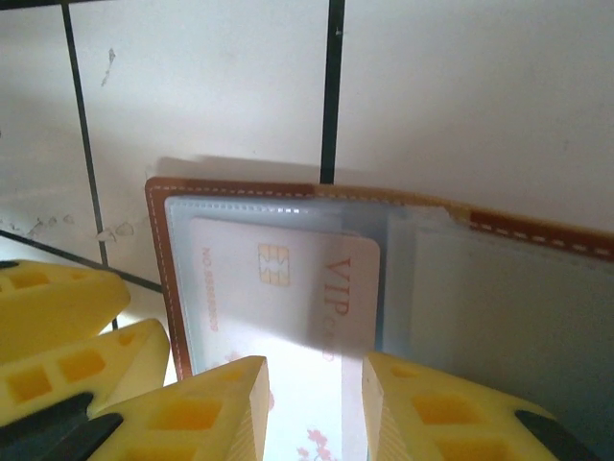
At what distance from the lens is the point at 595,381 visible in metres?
0.078

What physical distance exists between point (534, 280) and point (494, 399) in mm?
27

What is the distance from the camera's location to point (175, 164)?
0.124m

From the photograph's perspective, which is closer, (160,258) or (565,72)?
(565,72)

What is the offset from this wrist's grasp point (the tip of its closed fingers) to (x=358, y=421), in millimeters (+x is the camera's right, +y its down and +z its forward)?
(12, 18, 13)

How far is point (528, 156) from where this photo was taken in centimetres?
7.8

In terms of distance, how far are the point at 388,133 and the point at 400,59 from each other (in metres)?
0.016

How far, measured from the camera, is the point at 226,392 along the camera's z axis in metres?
0.071

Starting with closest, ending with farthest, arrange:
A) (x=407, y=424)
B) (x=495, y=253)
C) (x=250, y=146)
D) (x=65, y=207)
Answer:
(x=407, y=424)
(x=495, y=253)
(x=250, y=146)
(x=65, y=207)

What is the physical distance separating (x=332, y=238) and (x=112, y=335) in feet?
0.242

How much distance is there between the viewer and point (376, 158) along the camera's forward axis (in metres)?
0.092

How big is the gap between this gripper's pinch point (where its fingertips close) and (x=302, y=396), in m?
0.024

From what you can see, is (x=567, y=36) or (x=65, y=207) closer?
(x=567, y=36)

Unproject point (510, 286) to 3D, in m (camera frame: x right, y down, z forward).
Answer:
(0.043, 0.011, 0.080)

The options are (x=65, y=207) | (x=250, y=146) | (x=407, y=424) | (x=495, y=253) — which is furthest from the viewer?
(x=65, y=207)

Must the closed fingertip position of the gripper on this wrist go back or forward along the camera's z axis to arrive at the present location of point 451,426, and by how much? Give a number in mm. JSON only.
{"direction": "back", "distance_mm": 34}

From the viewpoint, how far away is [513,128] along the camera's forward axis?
0.077 m

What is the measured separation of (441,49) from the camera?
0.079 meters

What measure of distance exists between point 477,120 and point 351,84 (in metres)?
0.030

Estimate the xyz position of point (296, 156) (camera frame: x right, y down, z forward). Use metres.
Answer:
(-0.003, -0.021, 0.102)

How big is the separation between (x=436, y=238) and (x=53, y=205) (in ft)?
0.533

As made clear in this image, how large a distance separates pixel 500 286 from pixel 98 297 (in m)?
0.132

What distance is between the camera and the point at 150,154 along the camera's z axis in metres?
0.128

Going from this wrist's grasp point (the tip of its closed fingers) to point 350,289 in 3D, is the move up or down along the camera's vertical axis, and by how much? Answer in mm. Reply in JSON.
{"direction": "up", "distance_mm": 21}

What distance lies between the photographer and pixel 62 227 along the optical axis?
166 mm

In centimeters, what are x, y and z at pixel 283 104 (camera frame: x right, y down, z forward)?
(-0.6, -3.4, 10.0)

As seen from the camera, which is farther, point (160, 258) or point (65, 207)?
point (65, 207)
